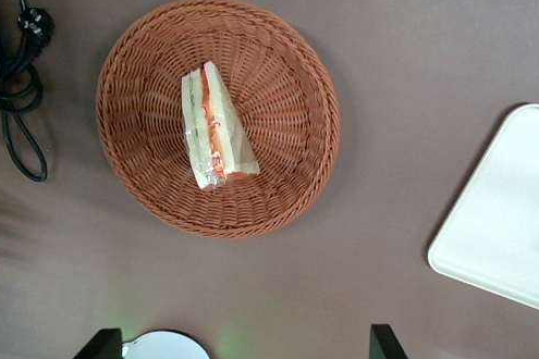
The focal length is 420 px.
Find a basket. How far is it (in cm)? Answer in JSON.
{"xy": [276, 77], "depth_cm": 51.5}
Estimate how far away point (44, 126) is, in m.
0.572
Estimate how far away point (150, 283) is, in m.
0.665
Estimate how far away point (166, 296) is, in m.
0.673
